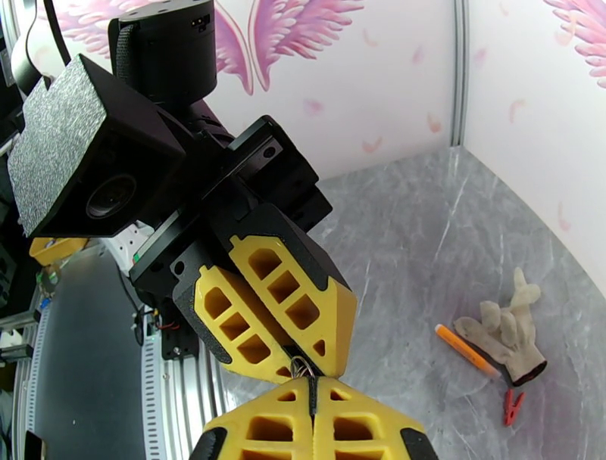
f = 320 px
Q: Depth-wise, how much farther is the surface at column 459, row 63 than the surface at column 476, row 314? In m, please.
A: 0.234
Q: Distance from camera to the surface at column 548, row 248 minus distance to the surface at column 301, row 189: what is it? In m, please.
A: 0.360
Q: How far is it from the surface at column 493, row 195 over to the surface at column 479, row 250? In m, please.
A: 0.187
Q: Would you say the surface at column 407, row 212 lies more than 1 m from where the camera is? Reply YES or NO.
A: NO
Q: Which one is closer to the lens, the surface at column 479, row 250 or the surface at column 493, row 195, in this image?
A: surface at column 479, row 250
